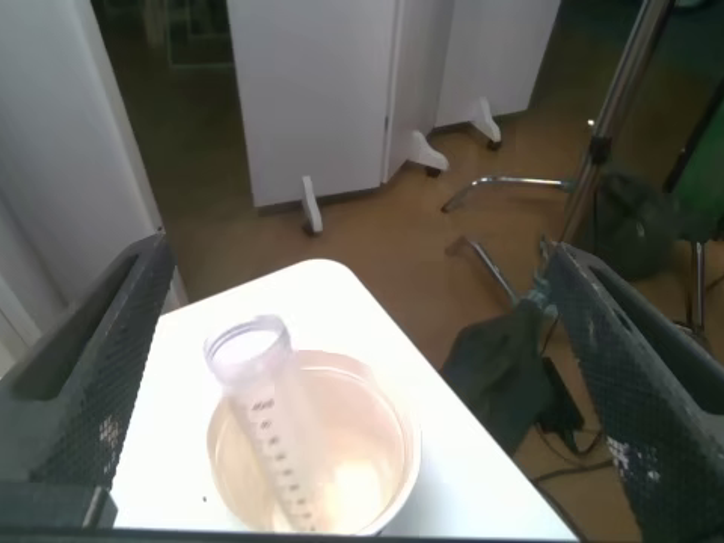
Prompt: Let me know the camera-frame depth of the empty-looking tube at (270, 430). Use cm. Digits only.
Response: 16.9

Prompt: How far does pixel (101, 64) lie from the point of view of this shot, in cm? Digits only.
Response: 70.3

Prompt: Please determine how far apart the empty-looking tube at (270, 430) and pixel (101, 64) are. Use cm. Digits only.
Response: 74.1

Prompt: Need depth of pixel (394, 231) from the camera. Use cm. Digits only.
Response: 144.6

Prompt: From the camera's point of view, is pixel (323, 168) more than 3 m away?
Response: no

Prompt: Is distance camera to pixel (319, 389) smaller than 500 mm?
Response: yes

